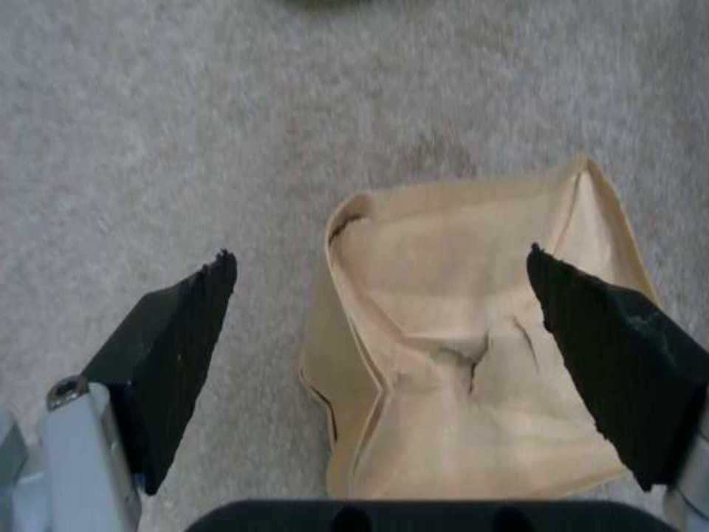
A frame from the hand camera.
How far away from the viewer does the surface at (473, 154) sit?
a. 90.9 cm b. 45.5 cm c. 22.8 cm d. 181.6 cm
c
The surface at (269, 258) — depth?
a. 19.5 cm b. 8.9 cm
a
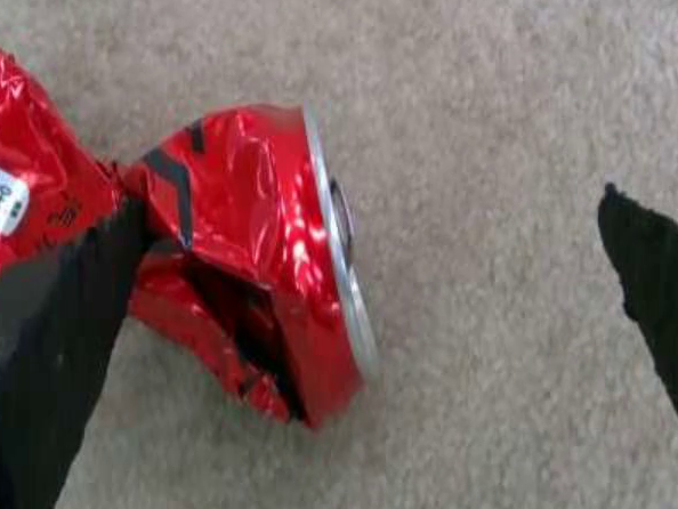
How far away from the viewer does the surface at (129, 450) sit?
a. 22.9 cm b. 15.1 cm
b
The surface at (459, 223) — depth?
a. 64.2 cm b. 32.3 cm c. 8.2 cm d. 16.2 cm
d
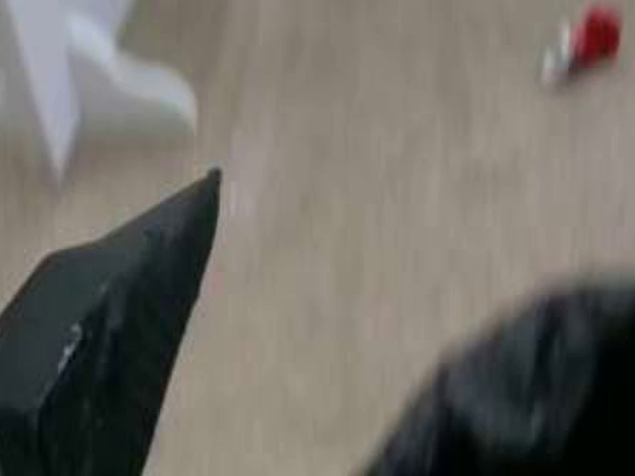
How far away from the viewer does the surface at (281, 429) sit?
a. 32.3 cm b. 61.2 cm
b
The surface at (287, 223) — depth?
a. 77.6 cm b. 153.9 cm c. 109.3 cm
a
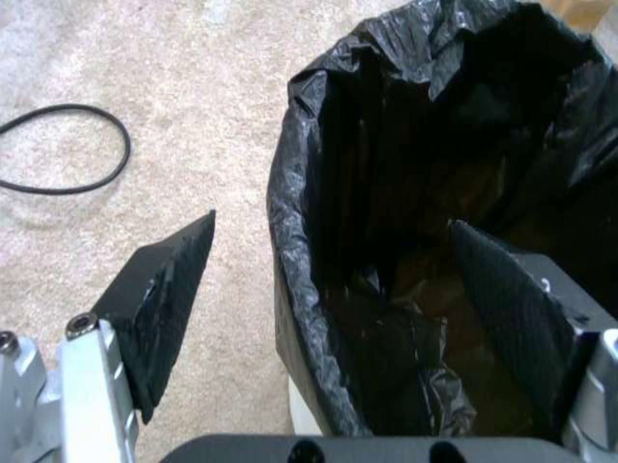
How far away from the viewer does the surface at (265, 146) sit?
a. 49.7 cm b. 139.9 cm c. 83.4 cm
a
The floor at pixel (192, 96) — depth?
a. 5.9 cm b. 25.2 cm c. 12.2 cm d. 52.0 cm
d
